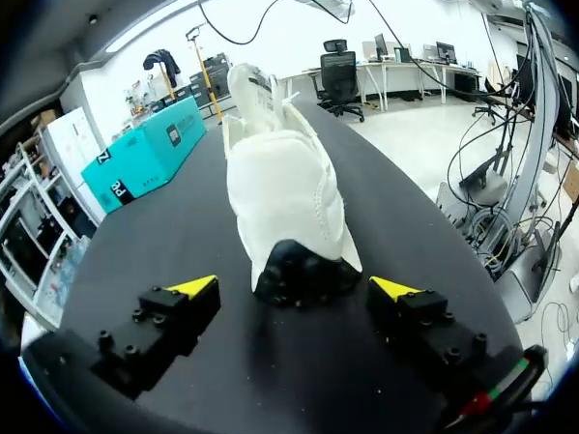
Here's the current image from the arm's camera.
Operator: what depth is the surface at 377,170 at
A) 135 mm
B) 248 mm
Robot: B
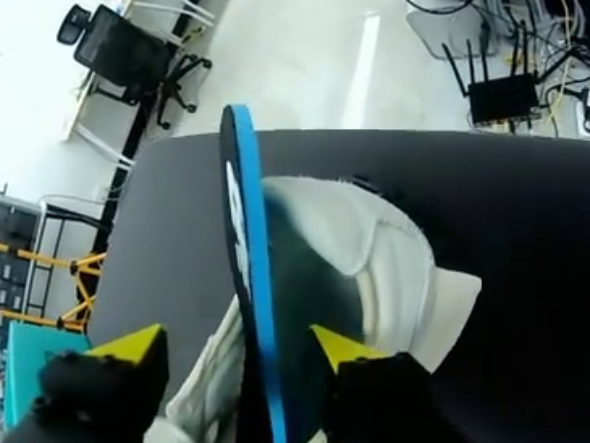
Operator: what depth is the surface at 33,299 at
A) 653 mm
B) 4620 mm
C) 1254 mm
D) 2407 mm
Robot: D
